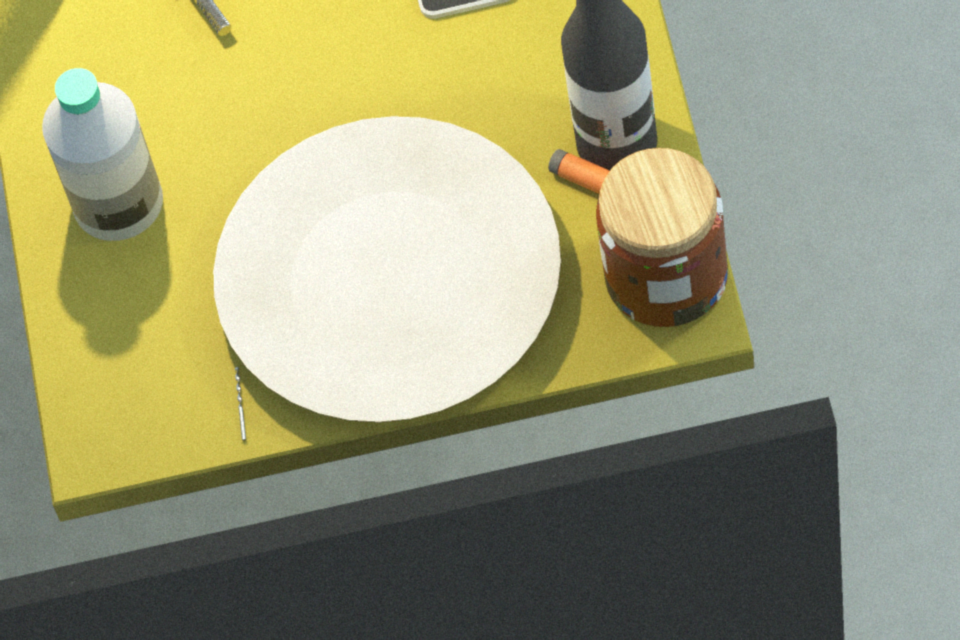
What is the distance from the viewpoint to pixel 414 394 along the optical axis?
2.643 meters

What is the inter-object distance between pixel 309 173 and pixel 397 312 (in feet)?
0.430

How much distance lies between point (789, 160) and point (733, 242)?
10.0cm

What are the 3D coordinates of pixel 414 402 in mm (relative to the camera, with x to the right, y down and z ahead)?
(-46, 58, 2637)

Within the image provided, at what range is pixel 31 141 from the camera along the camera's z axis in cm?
279.5

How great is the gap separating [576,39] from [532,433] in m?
0.797

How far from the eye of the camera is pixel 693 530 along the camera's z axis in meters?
2.351

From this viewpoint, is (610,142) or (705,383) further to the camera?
(705,383)

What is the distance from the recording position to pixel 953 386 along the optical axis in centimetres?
331.9

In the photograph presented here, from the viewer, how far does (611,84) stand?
2.621 meters

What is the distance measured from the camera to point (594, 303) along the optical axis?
2681mm

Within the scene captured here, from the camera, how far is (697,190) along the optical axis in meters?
2.586

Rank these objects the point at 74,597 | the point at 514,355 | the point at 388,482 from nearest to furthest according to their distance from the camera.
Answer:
the point at 74,597
the point at 514,355
the point at 388,482

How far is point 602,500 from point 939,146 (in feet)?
4.033

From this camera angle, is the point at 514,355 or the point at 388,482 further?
the point at 388,482

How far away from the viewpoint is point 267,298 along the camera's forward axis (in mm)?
2699

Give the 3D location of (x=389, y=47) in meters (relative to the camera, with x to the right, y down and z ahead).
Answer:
(-0.068, -0.204, 2.803)

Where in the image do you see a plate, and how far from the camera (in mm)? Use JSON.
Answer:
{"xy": [386, 268], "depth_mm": 2708}
